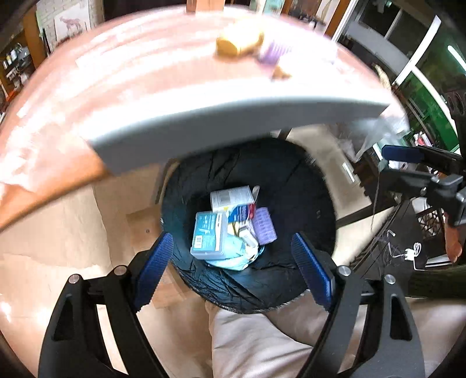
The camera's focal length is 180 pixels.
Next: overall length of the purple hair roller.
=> 79mm
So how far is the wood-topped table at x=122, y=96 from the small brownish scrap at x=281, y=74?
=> 116mm
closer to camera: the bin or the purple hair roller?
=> the bin
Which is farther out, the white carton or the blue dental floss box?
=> the white carton
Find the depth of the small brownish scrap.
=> 110mm
